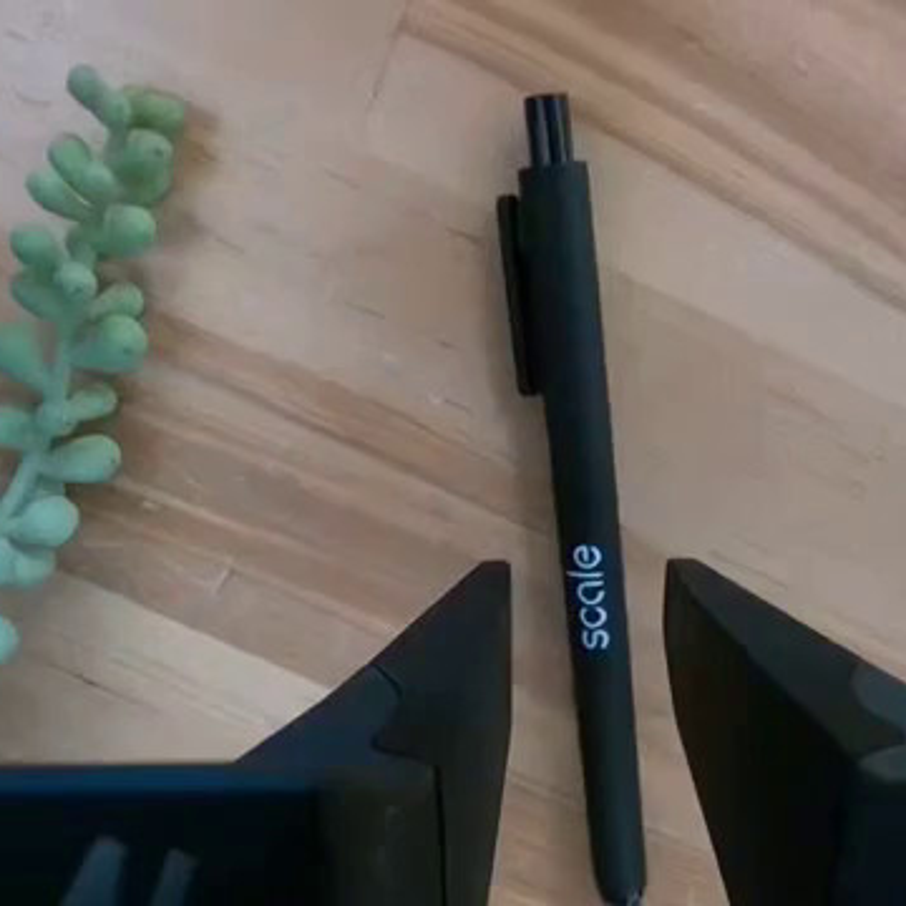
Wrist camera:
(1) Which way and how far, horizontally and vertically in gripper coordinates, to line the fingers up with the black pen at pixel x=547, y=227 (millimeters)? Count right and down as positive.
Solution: [-7, -45]
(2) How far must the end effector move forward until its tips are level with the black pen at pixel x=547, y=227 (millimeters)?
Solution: 25
